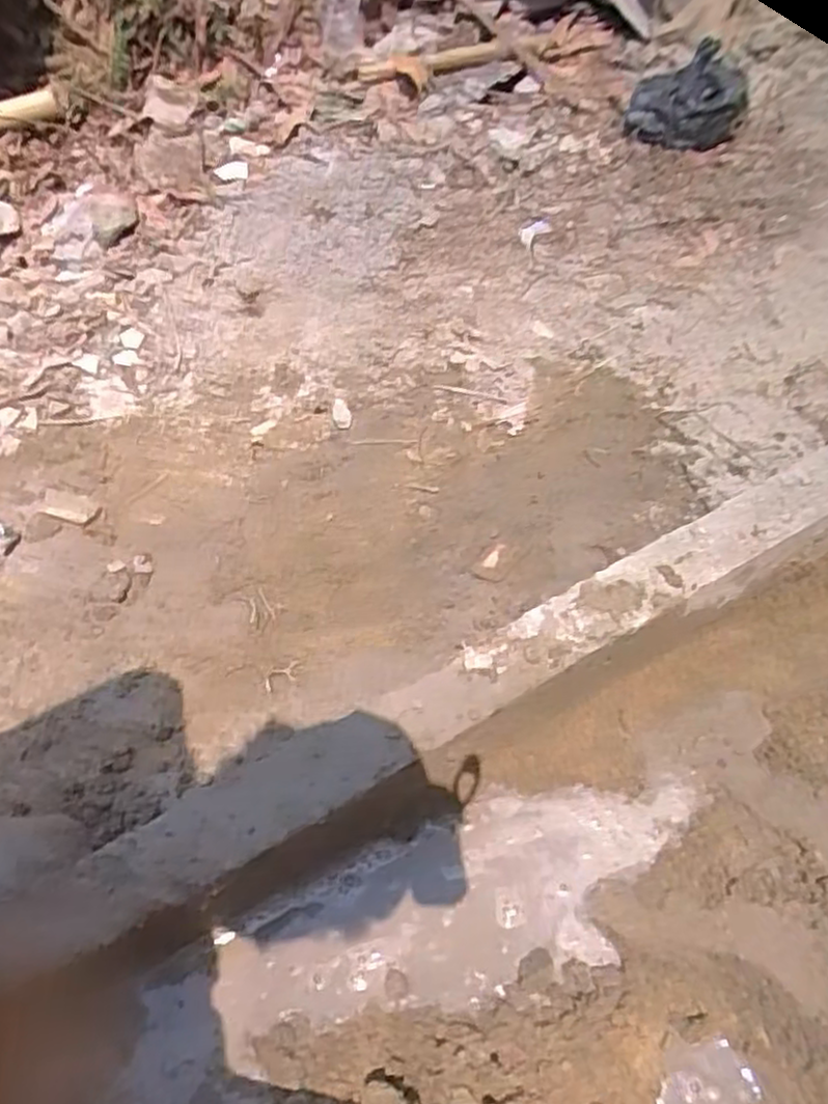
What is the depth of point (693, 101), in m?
1.387
